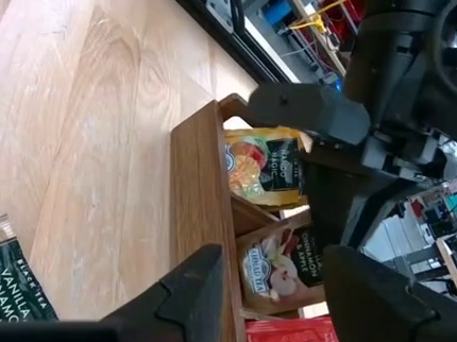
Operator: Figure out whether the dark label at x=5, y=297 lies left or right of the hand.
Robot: left
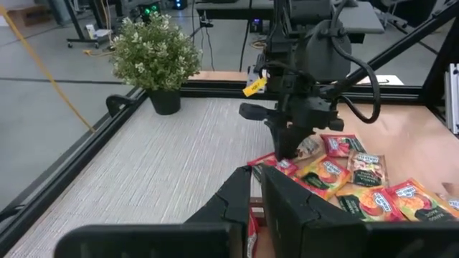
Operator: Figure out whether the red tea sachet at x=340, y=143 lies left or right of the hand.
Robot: right
